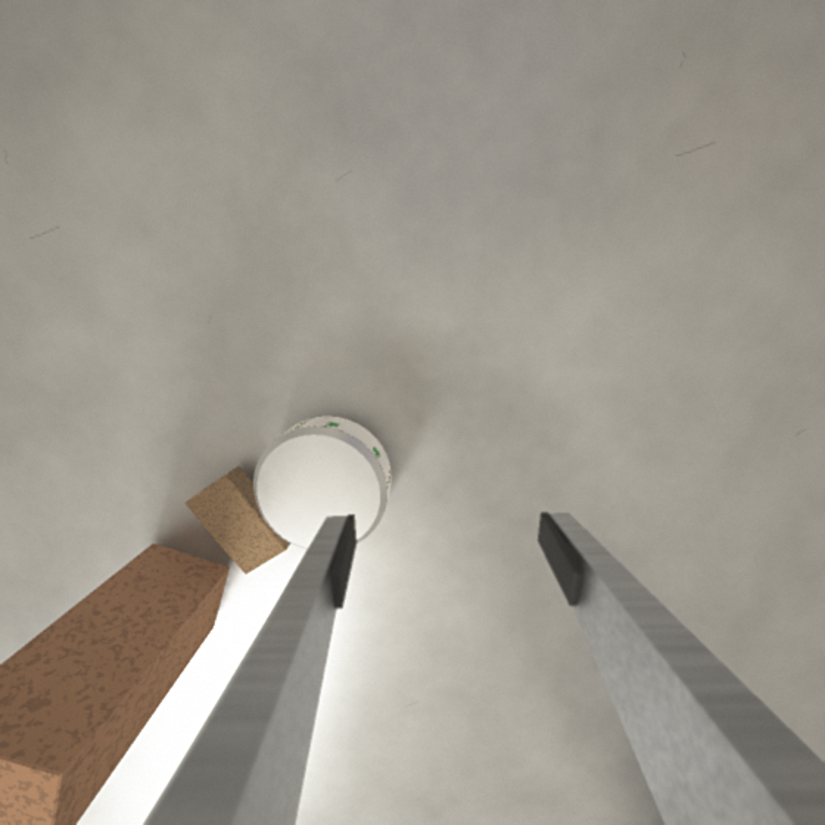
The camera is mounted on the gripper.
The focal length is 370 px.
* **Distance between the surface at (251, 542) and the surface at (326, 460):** 3.6in
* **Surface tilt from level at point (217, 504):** 0 deg
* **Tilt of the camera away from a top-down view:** 13 deg
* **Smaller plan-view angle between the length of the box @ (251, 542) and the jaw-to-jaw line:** 57 deg
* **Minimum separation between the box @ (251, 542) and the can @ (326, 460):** 0.4in
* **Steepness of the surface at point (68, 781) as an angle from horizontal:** 90 deg
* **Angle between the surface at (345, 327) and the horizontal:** 0 deg
